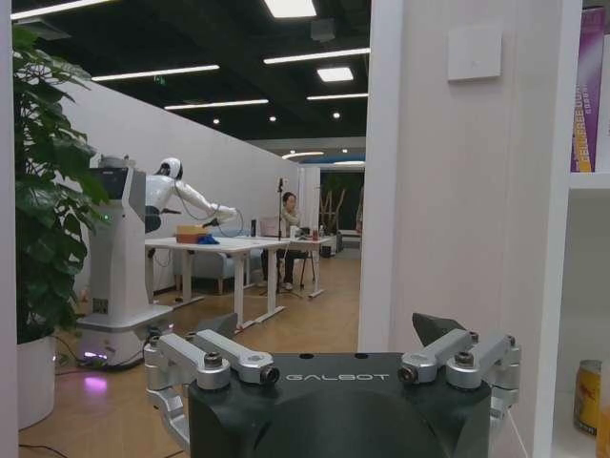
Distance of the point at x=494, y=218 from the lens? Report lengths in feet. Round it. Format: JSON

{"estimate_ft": 2}

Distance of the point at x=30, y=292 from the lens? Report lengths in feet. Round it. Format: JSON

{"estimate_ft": 6}

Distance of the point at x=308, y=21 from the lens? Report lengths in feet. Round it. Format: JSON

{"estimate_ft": 19}

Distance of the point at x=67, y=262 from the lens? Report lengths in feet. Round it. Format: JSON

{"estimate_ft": 6}

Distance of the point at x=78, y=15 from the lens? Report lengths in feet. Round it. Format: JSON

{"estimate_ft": 19}

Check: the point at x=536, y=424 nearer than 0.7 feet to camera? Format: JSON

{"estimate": false}

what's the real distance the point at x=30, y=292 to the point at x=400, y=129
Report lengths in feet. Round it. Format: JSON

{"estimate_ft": 6}

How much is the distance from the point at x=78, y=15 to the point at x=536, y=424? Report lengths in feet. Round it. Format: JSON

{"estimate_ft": 25}

